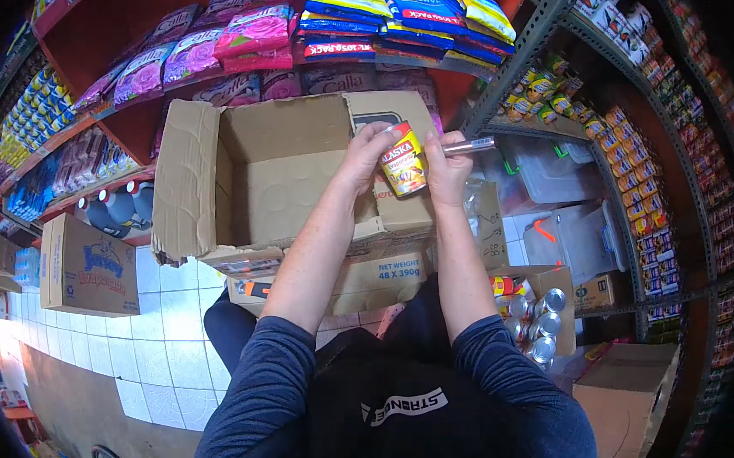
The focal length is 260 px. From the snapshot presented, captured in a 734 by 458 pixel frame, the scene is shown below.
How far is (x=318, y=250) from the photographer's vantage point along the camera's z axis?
0.314m

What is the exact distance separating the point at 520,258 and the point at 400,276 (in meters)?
0.842

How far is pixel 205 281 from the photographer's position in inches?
33.61

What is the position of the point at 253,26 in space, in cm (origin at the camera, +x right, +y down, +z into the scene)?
(-16.7, -30.5, 27.5)

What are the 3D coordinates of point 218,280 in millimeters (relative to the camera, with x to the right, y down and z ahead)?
(-581, 201, 888)

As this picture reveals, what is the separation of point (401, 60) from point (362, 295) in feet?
1.626

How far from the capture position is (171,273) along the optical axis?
32.41 inches

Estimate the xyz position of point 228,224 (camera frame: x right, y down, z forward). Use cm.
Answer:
(-30.9, -1.0, 52.5)

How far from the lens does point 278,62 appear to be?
1.083 feet

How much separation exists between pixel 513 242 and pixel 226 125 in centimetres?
123.0

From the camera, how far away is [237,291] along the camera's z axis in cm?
51.1

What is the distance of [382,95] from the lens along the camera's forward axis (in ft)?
1.600

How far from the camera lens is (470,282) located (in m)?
0.335

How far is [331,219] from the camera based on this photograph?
335 millimetres

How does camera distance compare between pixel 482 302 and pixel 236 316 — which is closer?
pixel 482 302

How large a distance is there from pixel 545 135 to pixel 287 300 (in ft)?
2.791

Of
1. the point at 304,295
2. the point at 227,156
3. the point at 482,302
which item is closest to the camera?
the point at 304,295

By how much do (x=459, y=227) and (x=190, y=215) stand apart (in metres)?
0.389

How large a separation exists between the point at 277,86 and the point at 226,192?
0.940 feet

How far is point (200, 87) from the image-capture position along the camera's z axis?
2.133 ft

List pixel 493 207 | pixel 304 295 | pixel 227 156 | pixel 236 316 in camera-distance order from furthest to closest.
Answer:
pixel 493 207
pixel 227 156
pixel 236 316
pixel 304 295

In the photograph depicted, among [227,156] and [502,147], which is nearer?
[227,156]
